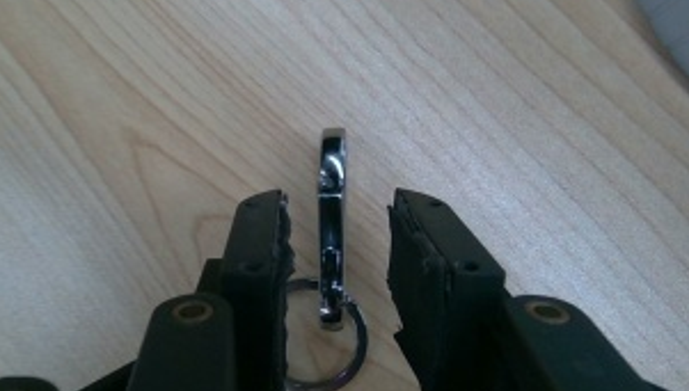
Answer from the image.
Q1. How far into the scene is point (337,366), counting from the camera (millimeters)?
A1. Close to 128 mm.

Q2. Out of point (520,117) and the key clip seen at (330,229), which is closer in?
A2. That's the key clip seen at (330,229).

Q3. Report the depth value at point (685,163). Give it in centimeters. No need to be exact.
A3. About 14 cm.

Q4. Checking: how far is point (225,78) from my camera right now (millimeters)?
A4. Maybe 135 mm.

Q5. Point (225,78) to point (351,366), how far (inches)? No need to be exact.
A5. It comes to 3 in.

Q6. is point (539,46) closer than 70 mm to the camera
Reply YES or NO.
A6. NO

